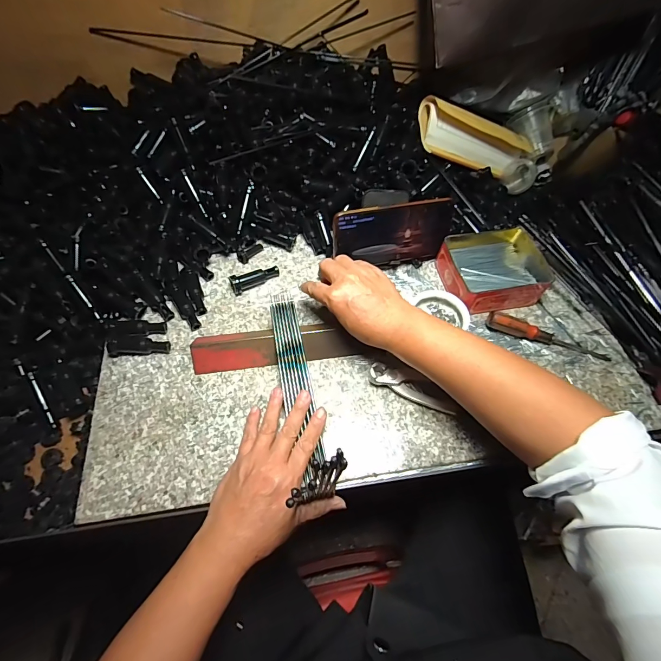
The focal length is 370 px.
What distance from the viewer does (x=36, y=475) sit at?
389 millimetres

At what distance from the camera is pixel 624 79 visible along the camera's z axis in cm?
55.9

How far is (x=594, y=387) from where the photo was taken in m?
0.441

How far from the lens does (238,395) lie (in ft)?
1.373

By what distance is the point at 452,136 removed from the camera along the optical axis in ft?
1.817

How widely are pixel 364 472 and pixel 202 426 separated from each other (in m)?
0.181

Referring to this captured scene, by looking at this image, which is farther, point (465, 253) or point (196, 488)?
point (465, 253)

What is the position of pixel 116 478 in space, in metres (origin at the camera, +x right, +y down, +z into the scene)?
(-0.216, 0.149, 0.370)

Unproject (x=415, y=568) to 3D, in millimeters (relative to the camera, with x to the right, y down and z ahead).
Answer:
(106, 298, 458)

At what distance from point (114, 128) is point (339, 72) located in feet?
1.123

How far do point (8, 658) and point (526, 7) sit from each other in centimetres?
167.3

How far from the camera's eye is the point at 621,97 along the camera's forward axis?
564 mm

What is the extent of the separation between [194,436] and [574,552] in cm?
35.3

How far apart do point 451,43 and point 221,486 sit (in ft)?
1.994

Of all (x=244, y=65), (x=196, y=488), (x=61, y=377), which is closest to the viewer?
(x=196, y=488)

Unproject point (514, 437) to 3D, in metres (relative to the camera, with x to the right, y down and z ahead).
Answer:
(0.160, 0.093, 0.317)

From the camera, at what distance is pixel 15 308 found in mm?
428

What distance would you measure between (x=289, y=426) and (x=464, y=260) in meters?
0.334

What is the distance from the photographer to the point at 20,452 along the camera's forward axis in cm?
39.2

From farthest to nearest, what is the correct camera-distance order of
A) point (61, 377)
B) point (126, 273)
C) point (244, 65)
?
point (244, 65) > point (126, 273) > point (61, 377)

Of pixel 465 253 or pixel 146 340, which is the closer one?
pixel 146 340

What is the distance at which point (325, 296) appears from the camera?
0.392m

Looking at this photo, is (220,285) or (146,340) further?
(220,285)
